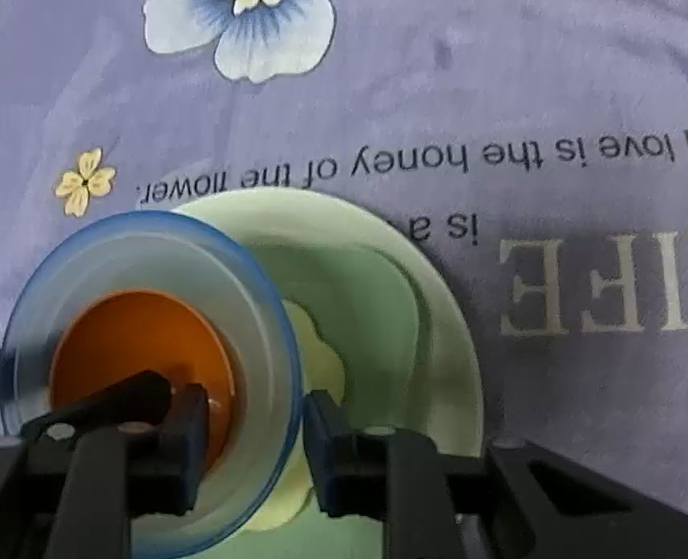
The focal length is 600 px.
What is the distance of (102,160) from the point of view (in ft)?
0.995

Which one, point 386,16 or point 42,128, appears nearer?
point 386,16

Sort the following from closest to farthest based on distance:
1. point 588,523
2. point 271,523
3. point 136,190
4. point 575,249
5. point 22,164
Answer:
1. point 588,523
2. point 271,523
3. point 575,249
4. point 136,190
5. point 22,164

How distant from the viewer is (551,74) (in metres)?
0.246

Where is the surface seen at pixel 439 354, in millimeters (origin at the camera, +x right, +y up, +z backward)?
(33, -25, -202)

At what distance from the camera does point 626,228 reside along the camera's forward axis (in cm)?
21.5

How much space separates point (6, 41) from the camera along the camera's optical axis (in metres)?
0.381

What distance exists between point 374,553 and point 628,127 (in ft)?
0.640

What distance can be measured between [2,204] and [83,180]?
0.223 feet

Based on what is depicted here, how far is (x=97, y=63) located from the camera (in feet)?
1.088

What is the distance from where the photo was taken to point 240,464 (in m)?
0.146

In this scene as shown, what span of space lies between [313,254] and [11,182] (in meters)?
0.217

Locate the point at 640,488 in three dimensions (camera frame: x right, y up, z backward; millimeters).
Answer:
(107, -73, -184)

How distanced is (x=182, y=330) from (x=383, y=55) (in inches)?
7.02

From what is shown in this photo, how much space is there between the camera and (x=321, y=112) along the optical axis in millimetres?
271

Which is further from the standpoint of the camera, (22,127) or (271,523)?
(22,127)

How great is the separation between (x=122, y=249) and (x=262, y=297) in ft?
0.147

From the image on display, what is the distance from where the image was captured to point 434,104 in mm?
256

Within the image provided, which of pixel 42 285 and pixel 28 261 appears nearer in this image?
pixel 42 285

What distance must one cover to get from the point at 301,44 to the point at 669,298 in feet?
0.699

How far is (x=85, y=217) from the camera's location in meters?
0.292

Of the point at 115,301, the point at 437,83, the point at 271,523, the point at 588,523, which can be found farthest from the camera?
the point at 437,83

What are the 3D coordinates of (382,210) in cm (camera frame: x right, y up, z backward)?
(1.6, 2.8, -24.6)
